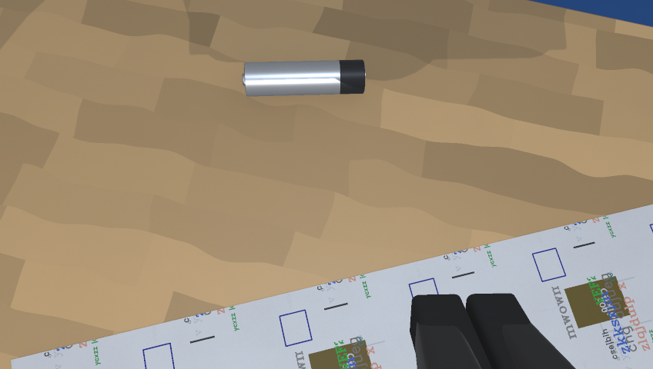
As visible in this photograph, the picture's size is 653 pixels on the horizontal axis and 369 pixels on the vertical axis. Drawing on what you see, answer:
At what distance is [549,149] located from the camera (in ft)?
0.781

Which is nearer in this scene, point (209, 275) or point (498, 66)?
point (209, 275)

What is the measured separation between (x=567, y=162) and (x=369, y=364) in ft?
0.391

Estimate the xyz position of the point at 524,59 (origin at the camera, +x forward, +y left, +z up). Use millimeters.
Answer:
(250, -89, 56)

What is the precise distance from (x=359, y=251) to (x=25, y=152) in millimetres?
143

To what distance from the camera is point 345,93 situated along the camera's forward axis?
236mm

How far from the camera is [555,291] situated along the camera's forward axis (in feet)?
0.721

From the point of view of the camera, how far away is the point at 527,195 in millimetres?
231

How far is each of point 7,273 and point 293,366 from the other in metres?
0.116

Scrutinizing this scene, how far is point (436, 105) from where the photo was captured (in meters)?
0.242

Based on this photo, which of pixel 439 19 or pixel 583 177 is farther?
pixel 439 19

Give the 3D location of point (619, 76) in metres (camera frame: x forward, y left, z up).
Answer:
(0.250, -0.132, 0.049)

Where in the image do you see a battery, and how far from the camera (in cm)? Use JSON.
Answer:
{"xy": [304, 78], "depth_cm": 22.9}

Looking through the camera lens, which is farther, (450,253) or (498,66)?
(498,66)

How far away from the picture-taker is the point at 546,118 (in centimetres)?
24.2

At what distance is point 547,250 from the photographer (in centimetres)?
22.5

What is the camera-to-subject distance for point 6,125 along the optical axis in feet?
0.762

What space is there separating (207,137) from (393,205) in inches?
3.27
